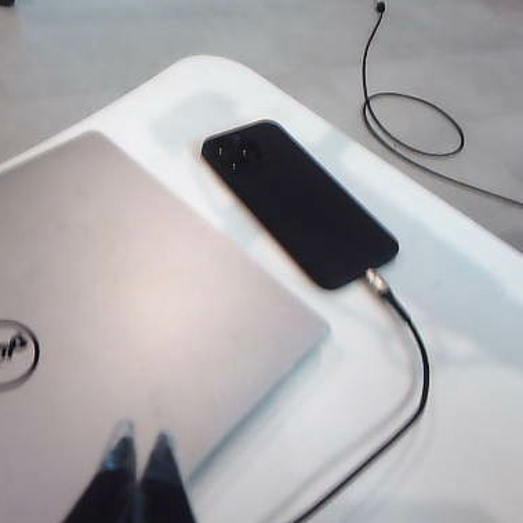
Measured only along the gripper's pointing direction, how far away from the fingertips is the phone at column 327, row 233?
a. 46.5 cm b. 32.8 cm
b. 32.8 cm
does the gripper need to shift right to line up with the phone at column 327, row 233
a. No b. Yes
b. Yes
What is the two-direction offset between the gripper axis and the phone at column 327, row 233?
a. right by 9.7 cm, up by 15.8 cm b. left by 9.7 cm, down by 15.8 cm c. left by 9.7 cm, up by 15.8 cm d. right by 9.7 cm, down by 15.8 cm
d. right by 9.7 cm, down by 15.8 cm
